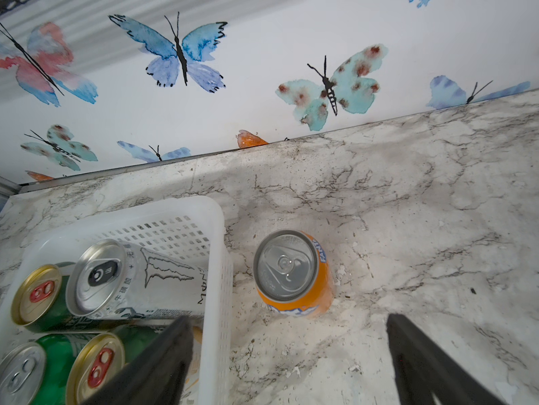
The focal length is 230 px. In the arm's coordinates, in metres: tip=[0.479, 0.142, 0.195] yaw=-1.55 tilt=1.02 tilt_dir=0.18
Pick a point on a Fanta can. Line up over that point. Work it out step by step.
Fanta can: at (295, 277)
Where the gripper would land: (326, 340)
Gap right in the image ~ -0.009 m
Gap up in the image ~ 0.037 m
Image right, in the arm's axes = (cos(yaw), sin(yaw)) = (cos(-1.55), sin(-1.55)) = (0.021, -1.000)
Image up, in the arm's axes = (-sin(yaw), cos(yaw)) = (1.000, 0.021)
Move = gap right * image right + gap up * image up = -0.009 * (0.021, -1.000) + 0.037 * (1.000, 0.021) = (0.037, 0.010) m
Target = tip + move = (0.479, 0.142) + (0.037, 0.010) = (0.516, 0.152) m
Length of the move = sqrt(0.037**2 + 0.010**2) = 0.038 m
Lined up already (within 0.02 m)? 0.038 >= 0.02, so no
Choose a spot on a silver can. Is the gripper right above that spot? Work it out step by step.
Silver can: at (155, 280)
Where the gripper would land: (326, 340)
Gap right in the image ~ -0.130 m
Gap up in the image ~ 0.039 m
Image right, in the arm's axes = (cos(yaw), sin(yaw)) = (cos(-1.55), sin(-1.55)) = (0.021, -1.000)
Image up, in the arm's axes = (-sin(yaw), cos(yaw)) = (1.000, 0.021)
Move = gap right * image right + gap up * image up = -0.130 * (0.021, -1.000) + 0.039 * (1.000, 0.021) = (0.036, 0.131) m
Target = tip + move = (0.479, 0.142) + (0.036, 0.131) = (0.515, 0.273) m
Length of the move = sqrt(0.036**2 + 0.131**2) = 0.136 m
Lined up (within 0.02 m)? 0.136 >= 0.02, so no
